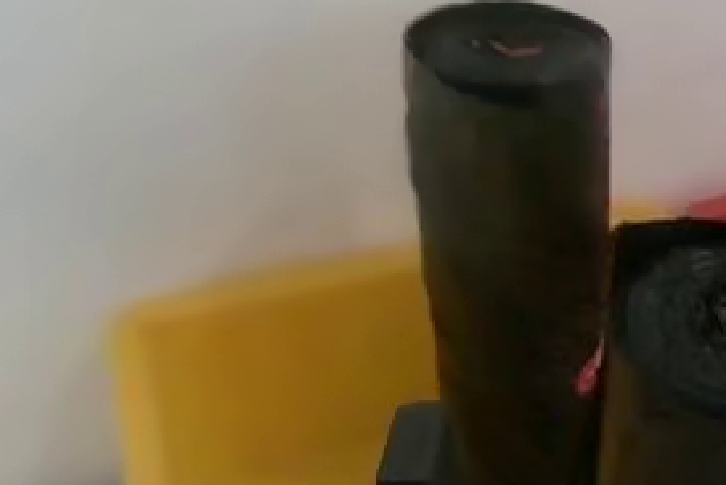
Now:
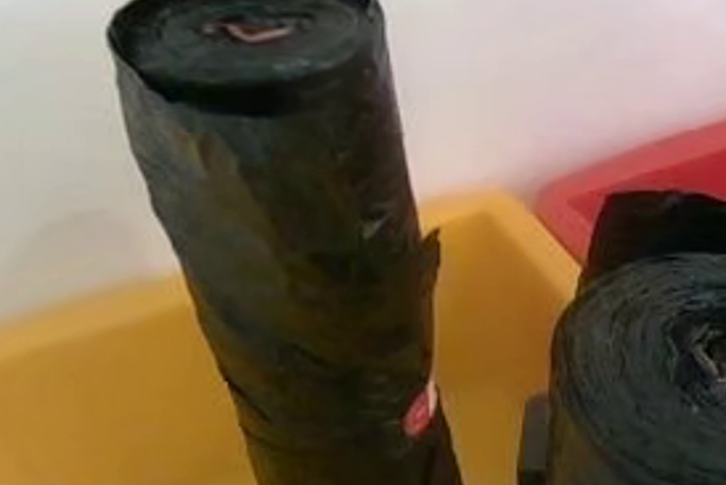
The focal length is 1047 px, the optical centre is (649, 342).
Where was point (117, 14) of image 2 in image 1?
[409, 26]
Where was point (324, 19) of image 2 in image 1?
[567, 44]
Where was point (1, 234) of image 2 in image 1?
[259, 199]
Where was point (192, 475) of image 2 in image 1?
[367, 424]
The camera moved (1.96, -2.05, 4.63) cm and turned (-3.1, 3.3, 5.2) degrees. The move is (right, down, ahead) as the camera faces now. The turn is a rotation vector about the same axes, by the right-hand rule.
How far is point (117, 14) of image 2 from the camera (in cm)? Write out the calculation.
In image 1: (409, 26)
Lens distortion: small
Without the rotation = (409, 26) rotated by (3.1, -3.3, -5.2) degrees = (308, -16)
Disparity in x = 308 - 117 = 191 px
Pixels from centre = 308 - 649 = -341 px
Depth = (focal length × move right - pixels from centre × move ahead) / disparity = (1047 × 1.96 - (-341) × 4.63) / 191 = (2052.12 - (-1578.83)) / 191 = 3630.95 / 191 = 19.0 cm
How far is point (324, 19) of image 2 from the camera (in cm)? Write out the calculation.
In image 1: (567, 44)
Lens distortion: small
Without the rotation = (567, 44) rotated by (3.1, -3.3, -5.2) degrees = (474, -9)
Disparity in x = 474 - 324 = 150 px
Pixels from centre = 474 - 649 = -175 px
Depth = (focal length × move right - pixels from centre × move ahead) / disparity = (1047 × 1.96 - (-175) × 4.63) / 150 = (2052.12 - (-810.25)) / 150 = 2862.37 / 150 = 19.1 cm
